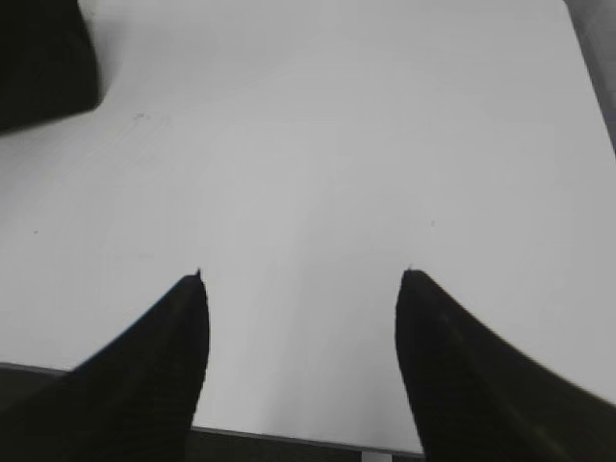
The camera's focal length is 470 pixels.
| the bag near [43, 64] offset from gripper (L/R) | Left by 223 mm. |
| the bag near [43, 64] distance along gripper axis | 341 mm. |
| gripper line to the bag near [43, 64], vertical (wrist cam) | Up by 20 mm. |
